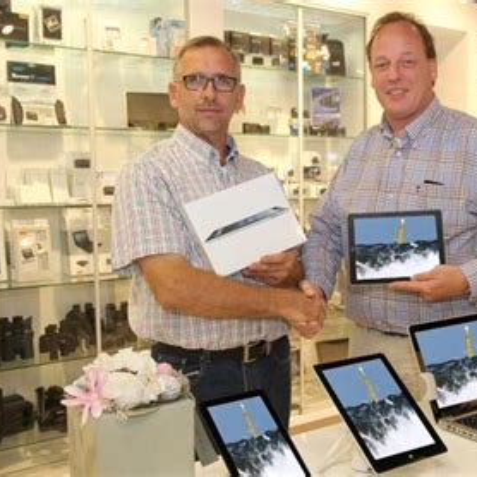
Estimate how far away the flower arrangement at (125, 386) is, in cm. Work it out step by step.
Edge pixels: (63, 404), (175, 369)
Real size ≈ 20.1 cm
Size in the image = √((175 - 63)² + (404 - 369)²) = 117 px
Focal length ≈ 690 px
Depth = focal length · real size / size in the image = 690 · 20.1 / 117 = 118.5 cm
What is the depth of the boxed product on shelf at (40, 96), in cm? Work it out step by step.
Edge pixels: (36, 62), (36, 124)
Real size ≈ 28.9 cm
Size in the image = 124 - 62 = 62 px
Depth = focal length · real size / size in the image = 690 · 28.9 / 62 = 321.6 cm
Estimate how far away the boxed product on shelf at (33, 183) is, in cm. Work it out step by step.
Edge pixels: (13, 186), (51, 186)
Real size ≈ 18.0 cm
Size in the image = 51 - 13 = 38 px
Depth = focal length · real size / size in the image = 690 · 18.0 / 38 = 326.8 cm
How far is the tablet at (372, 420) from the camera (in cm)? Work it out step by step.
Edge pixels: (352, 357), (411, 463)
Real size ≈ 25.5 cm
Size in the image = √((411 - 352)² + (463 - 357)²) = 121 px
Depth = focal length · real size / size in the image = 690 · 25.5 / 121 = 145.4 cm
